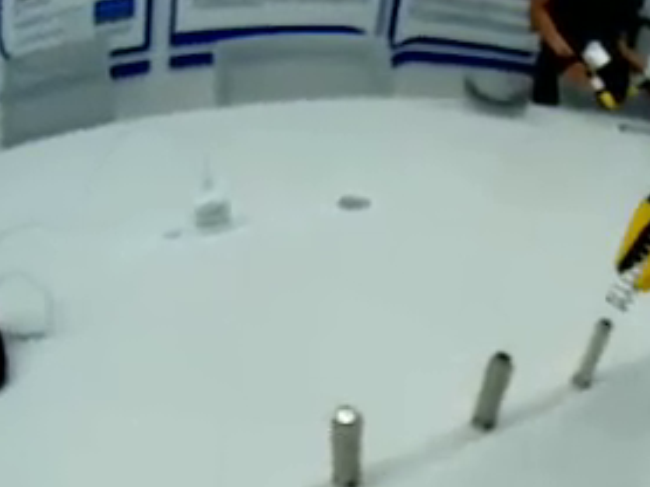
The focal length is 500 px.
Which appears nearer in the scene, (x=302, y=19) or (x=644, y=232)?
(x=644, y=232)

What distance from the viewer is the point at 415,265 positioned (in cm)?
46.4

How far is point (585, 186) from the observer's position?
2.349ft

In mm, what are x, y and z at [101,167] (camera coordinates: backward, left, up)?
(-721, 355, 129)

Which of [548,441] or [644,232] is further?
[548,441]

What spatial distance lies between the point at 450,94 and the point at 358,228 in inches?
86.44

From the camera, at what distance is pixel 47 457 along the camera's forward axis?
26.4 centimetres

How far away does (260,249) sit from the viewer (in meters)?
0.486

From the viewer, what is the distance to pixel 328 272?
44.9 centimetres

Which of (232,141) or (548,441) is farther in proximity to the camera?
(232,141)

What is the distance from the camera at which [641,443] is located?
0.263 m

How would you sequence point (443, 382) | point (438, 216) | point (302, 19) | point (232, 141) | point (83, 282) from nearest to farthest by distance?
1. point (443, 382)
2. point (83, 282)
3. point (438, 216)
4. point (232, 141)
5. point (302, 19)

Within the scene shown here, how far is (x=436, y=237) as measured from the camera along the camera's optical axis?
20.30 inches

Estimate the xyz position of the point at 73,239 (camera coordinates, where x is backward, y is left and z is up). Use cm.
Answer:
(-51.3, 28.8, 1.7)

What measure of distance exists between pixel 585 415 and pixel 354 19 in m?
2.181

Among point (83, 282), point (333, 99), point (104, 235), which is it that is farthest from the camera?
point (333, 99)

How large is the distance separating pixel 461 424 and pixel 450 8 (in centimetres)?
240.0

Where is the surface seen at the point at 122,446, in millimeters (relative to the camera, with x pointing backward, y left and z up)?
(-276, 134, -116)

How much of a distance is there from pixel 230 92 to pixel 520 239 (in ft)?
2.511

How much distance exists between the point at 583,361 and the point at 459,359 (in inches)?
3.62

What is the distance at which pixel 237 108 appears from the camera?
3.344 ft

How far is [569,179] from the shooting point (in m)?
0.735

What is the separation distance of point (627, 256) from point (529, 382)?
121 millimetres
